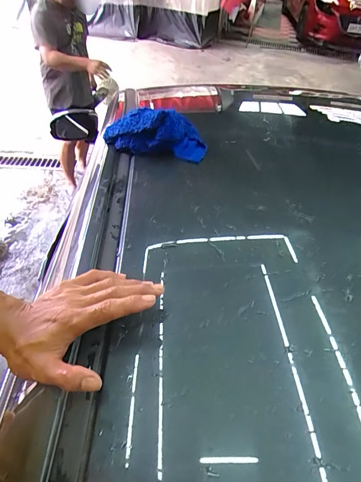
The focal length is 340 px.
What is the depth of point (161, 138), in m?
0.62
